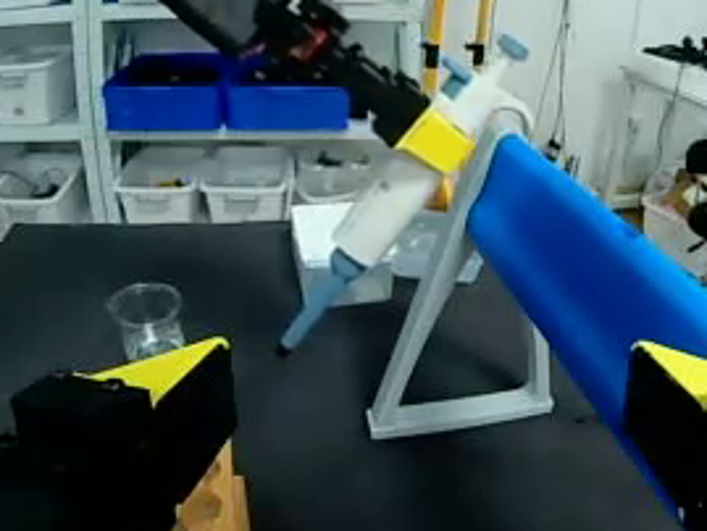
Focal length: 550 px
<question>please estimate depth for the spot at pixel (637, 61)
Answer in metres. Format: JSON</question>
<answer>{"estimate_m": 2.07}</answer>
<question>Please tell me the depth of the spot at pixel (700, 258) as seen from the camera. Answer in metres. Format: JSON</question>
<answer>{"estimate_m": 1.91}</answer>
<question>Can you tell if the spot at pixel (382, 332) is closer to the camera than the spot at pixel (590, 72)? Format: JSON</question>
<answer>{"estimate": true}</answer>
